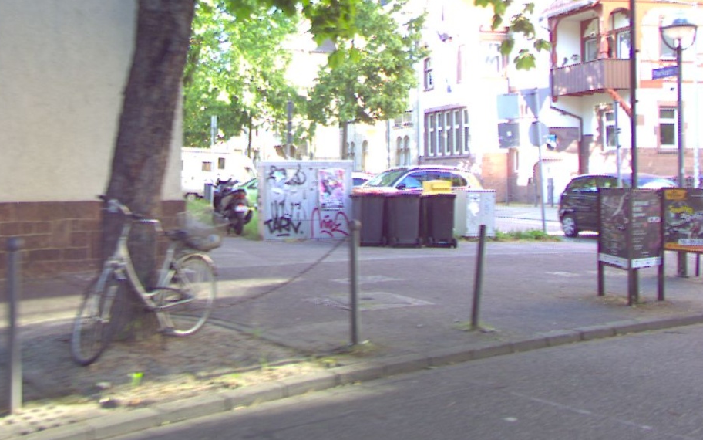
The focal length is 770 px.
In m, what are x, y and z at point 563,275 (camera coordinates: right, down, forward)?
(2.79, 0.69, 11.32)

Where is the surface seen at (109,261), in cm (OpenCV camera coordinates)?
(-193, 33, 594)

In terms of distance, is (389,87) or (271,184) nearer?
(271,184)

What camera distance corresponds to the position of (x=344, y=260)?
1197cm

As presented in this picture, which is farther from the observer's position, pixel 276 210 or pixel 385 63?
pixel 385 63

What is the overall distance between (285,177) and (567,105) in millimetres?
26377

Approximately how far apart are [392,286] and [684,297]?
3.21 m

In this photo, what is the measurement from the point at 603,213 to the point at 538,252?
4.49m

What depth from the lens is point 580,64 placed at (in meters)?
37.6

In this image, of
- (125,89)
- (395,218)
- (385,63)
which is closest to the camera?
(125,89)

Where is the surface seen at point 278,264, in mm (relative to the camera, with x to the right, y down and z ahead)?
(-1066, 621, 11181)

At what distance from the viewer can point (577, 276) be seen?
11098 mm

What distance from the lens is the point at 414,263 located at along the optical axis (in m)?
12.0

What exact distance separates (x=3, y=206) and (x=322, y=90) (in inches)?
828

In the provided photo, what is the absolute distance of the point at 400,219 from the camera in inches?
603

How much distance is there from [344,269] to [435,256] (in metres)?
2.45

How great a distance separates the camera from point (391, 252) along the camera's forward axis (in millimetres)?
13421

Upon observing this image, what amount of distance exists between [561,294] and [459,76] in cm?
3525

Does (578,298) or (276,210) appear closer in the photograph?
(578,298)

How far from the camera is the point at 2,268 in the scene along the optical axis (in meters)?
8.78

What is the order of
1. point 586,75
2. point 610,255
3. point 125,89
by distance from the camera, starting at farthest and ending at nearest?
point 586,75, point 610,255, point 125,89

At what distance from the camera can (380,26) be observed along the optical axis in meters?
28.4

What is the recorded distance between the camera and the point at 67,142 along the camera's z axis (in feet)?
30.6
